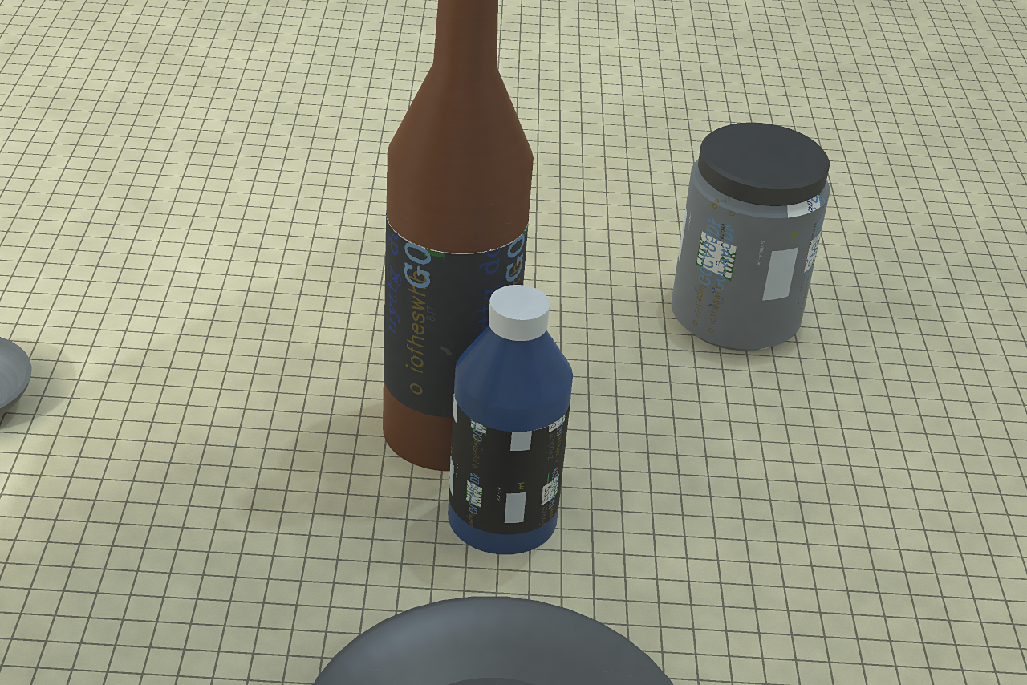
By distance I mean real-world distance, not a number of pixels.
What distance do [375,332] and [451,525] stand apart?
18.3 cm

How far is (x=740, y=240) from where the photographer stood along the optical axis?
0.94 meters

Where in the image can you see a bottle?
(509, 427)

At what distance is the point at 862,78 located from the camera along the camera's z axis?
1.32 metres

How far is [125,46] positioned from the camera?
128.1cm

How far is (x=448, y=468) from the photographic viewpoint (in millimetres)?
889

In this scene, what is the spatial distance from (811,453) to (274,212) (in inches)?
16.36

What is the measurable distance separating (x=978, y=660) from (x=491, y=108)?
376mm

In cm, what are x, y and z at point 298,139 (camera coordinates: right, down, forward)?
(-16.2, -15.4, 117.9)

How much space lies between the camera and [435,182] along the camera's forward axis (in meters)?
0.78

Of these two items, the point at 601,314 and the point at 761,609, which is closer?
the point at 761,609

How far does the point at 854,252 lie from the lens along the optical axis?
1.10 metres

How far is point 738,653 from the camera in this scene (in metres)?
0.79

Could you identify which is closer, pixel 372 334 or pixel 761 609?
pixel 761 609

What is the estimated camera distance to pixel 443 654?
76.8cm

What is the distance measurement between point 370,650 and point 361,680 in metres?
0.02

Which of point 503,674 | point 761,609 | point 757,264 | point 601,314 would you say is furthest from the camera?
point 601,314

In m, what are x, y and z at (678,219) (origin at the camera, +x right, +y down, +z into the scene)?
(0.119, -0.089, 1.122)
